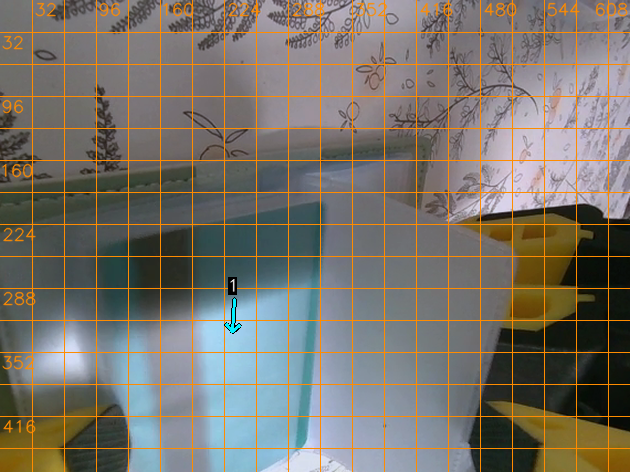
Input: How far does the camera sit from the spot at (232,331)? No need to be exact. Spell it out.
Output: eleven centimetres
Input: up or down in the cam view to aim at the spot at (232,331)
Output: up
